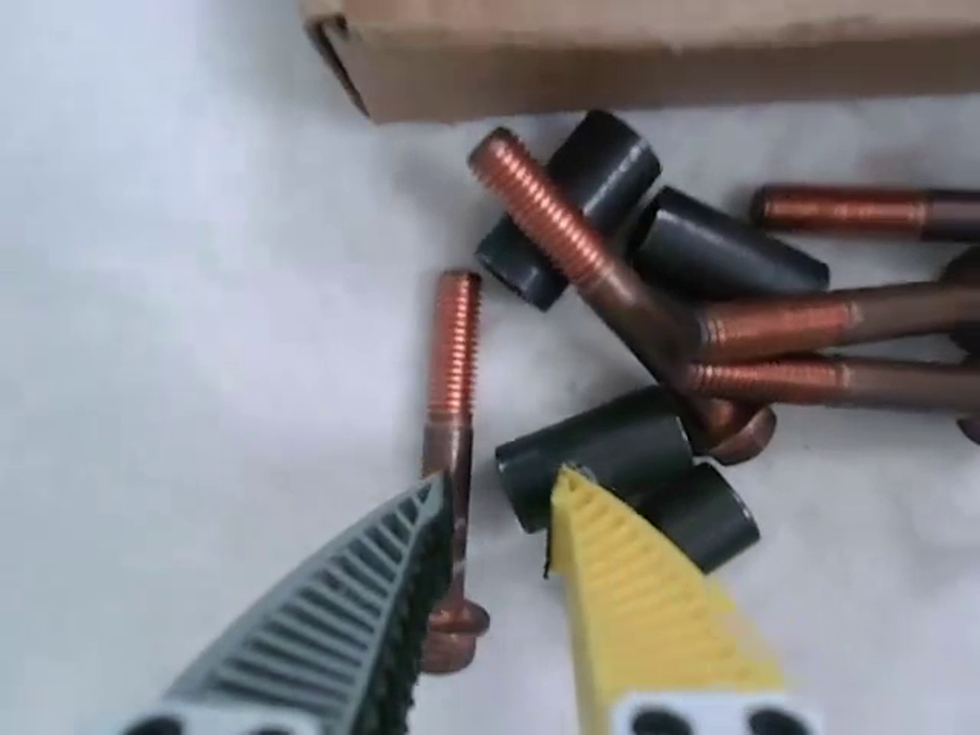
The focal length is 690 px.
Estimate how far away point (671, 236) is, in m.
0.14
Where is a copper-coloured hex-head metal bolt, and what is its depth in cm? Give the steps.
Pixel: (457, 619)
Endpoints: (456, 271), (456, 669)
Apparent size = 669 − 271 = 398 px
Physical size ≈ 8.4 cm
Distance = focal length × physical size / apparent size = 690 × 8.4 / 398 = 14.6 cm
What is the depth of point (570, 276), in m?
0.14
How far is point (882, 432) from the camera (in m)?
0.15
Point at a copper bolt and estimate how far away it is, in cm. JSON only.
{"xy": [804, 382], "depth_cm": 13.3}
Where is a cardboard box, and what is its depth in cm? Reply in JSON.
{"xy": [414, 60], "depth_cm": 12.5}
